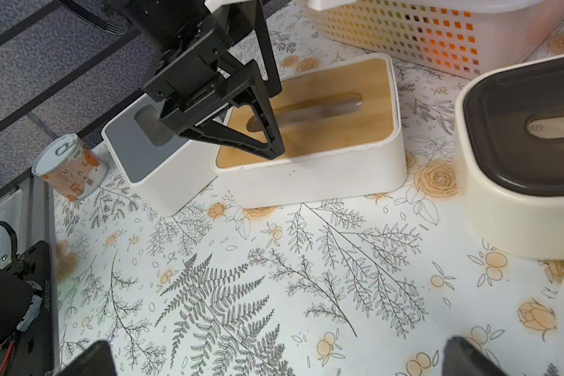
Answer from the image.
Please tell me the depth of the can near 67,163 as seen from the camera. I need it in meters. Approximately 0.472 meters.
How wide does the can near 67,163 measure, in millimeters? Around 96 millimeters across.
